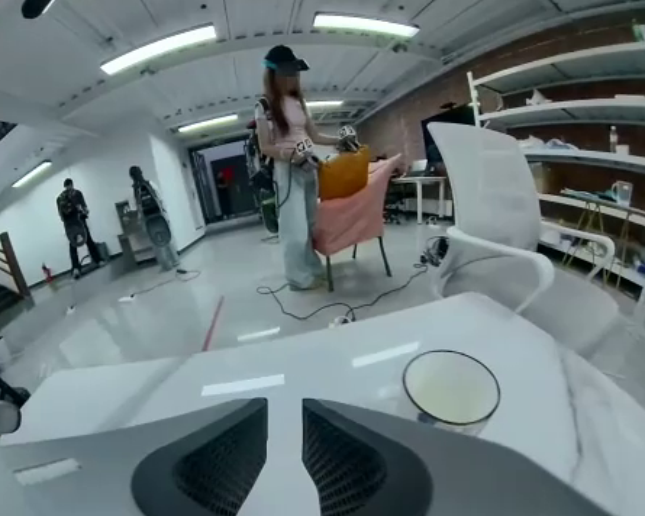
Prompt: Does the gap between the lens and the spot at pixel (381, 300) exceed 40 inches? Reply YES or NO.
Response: YES

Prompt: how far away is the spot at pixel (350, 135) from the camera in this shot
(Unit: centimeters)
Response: 135.4 centimeters

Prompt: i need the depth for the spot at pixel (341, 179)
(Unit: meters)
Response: 1.346 meters

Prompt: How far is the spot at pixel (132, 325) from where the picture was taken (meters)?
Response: 1.257 meters

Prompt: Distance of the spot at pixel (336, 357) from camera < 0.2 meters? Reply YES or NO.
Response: NO

